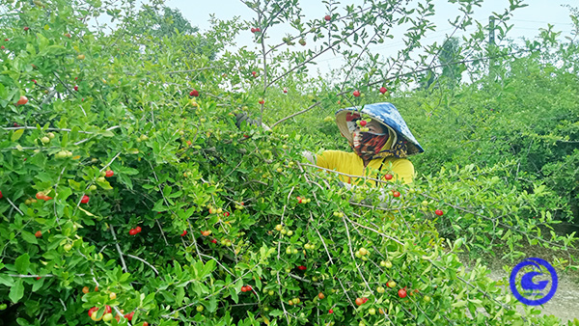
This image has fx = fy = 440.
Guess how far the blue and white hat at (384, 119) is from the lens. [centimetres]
182.7

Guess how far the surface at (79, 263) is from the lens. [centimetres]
90.7

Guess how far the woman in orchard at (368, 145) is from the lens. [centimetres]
193.4

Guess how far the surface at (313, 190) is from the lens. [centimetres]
119.0

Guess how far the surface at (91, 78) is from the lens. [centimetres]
114.8

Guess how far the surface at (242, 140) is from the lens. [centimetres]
127.6

